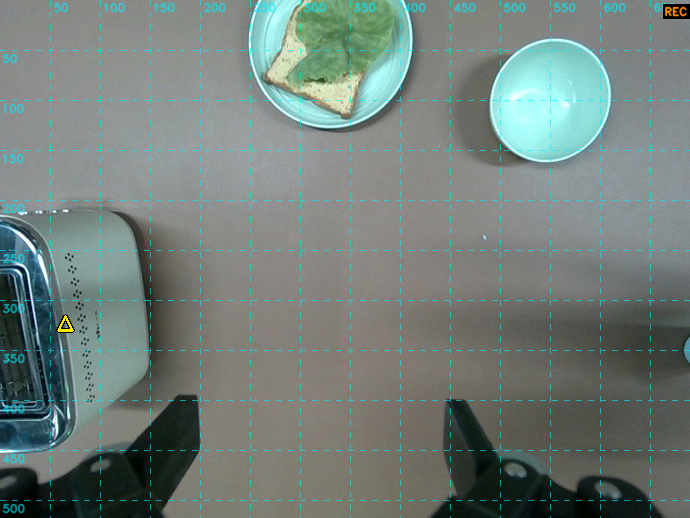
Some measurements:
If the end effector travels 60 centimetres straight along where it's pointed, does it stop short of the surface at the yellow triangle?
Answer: nope
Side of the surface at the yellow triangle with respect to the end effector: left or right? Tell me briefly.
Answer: Hmm, left.
